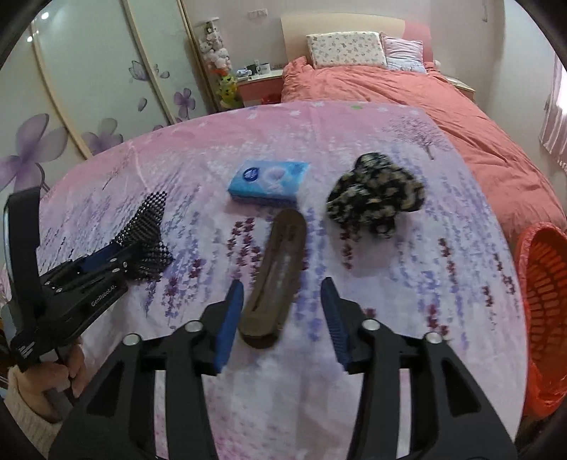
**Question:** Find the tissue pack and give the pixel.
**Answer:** (269, 180)

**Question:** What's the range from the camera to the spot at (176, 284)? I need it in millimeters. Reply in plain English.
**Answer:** Estimated at 171mm.

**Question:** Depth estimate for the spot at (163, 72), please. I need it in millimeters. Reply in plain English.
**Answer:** 1118mm from the camera.

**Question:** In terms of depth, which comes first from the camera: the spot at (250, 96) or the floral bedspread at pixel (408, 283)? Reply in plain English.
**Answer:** The floral bedspread at pixel (408, 283) is closer.

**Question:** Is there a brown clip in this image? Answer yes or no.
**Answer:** yes

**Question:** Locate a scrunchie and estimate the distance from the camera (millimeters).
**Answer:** (376, 198), 143mm

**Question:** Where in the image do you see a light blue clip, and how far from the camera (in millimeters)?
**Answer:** I'd need a view that shows the light blue clip, and this one doesn't.

